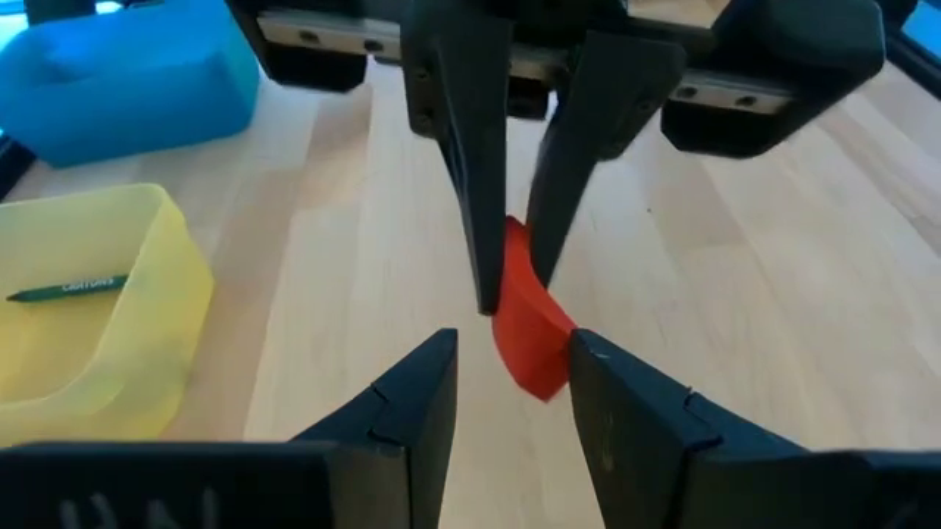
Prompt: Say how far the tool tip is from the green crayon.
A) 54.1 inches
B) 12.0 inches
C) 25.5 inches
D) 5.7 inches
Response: B)

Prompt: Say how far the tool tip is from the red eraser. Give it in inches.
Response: 0.5 inches.

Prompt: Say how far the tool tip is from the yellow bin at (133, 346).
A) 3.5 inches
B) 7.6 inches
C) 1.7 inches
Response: B)

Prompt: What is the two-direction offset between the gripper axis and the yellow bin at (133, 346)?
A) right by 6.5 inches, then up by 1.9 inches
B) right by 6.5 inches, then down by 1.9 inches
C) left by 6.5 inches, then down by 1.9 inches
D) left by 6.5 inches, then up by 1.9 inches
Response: C)

